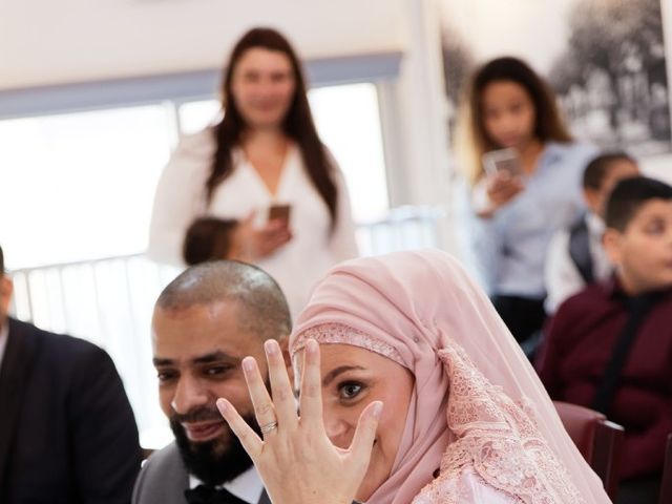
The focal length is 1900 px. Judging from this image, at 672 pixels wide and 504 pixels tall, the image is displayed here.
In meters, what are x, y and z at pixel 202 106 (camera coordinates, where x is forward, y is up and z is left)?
(10.05, 0.77, 0.71)

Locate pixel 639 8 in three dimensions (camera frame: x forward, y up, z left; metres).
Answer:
(8.62, 1.11, -1.38)

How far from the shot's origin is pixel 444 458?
2.69 metres

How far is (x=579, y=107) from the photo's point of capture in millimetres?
9129

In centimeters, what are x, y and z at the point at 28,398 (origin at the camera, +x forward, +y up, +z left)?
(420, -32, 68)

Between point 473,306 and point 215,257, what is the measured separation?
3.17m

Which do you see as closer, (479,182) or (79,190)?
(479,182)

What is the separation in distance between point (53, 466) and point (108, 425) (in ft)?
0.49

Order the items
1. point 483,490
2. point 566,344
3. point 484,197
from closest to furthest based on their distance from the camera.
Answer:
point 483,490, point 566,344, point 484,197

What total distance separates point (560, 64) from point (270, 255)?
344 centimetres

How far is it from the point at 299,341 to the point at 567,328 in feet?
9.04

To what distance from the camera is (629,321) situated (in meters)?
5.32

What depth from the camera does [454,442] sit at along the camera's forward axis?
108 inches

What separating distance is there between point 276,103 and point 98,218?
3456 mm

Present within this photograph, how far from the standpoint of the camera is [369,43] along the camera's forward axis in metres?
10.1

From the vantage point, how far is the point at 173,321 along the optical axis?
3593mm

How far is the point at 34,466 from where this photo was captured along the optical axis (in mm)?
4131

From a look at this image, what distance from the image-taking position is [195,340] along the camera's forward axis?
11.6ft

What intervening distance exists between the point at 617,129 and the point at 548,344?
3480 mm

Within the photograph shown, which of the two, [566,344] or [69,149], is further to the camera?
[69,149]

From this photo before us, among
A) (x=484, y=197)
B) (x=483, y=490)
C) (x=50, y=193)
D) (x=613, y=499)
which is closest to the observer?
(x=483, y=490)

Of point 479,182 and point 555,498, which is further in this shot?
point 479,182

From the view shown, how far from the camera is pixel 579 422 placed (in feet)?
12.7
